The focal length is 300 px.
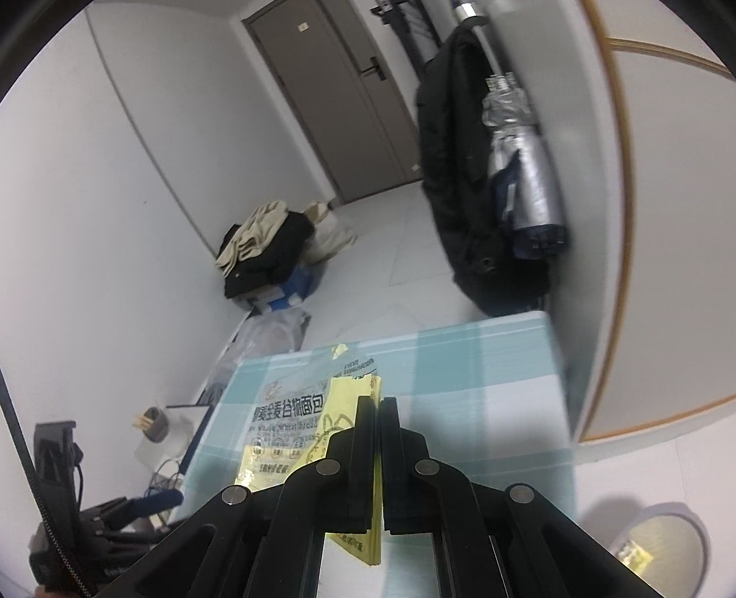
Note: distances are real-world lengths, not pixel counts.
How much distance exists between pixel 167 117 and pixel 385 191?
5.670ft

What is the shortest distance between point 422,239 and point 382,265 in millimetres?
243

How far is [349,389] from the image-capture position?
0.132 meters

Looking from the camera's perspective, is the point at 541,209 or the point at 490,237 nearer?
the point at 541,209

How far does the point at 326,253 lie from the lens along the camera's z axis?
1.665 meters

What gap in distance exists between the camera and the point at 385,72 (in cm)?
177.3

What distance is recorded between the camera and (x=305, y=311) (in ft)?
4.148

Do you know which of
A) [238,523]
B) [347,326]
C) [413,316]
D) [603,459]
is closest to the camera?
[238,523]

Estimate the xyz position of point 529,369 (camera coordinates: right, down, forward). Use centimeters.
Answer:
(14.3, 6.0, 23.9)

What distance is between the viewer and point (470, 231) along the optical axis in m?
0.397

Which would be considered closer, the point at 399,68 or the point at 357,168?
the point at 399,68

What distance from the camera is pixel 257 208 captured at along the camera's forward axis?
57.31 inches

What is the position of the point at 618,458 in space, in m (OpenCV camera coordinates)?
(0.515, 0.312, 0.396)

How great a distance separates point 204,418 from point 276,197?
1.505 meters

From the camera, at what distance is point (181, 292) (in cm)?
111.1

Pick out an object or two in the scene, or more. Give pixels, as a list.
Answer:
- round bin [660, 556]

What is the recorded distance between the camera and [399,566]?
0.155 meters

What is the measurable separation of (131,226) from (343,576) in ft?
4.248
